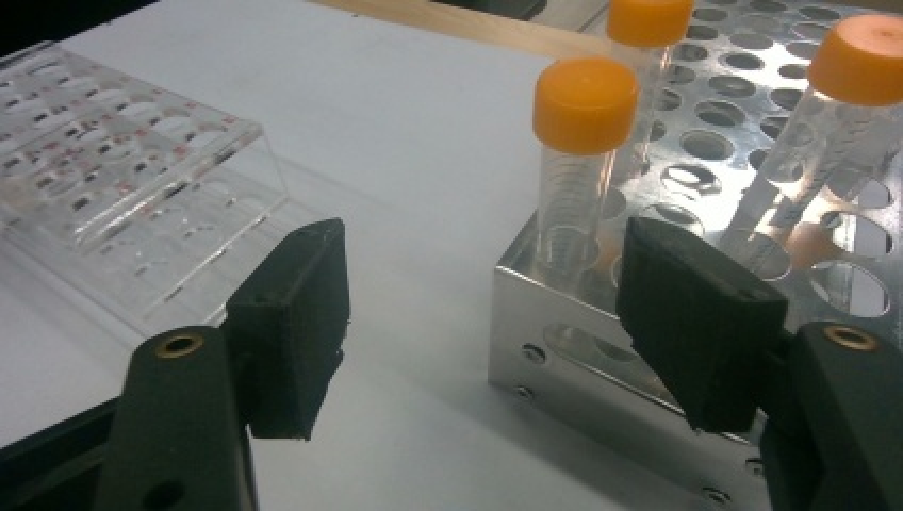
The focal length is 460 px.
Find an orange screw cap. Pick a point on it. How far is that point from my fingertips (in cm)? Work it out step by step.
Where the fingertips would meet: at (487, 290), depth: about 11.2 cm
Orange screw cap: at (648, 22), depth: about 11.8 cm
Forward = object depth - fingertip depth = 11.8 - 11.2 = 0.6 cm
Right of the fingertips: about 4.2 cm
Down from the fingertips: about -6.9 cm
Distance = sqrt(forward^2 + right^2 + down^2) = sqrt(0.6^2 + 4.2^2 + (-6.9)^2) = 8.1 cm
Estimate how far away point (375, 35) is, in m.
0.397
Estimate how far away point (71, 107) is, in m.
0.202
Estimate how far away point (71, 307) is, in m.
0.216
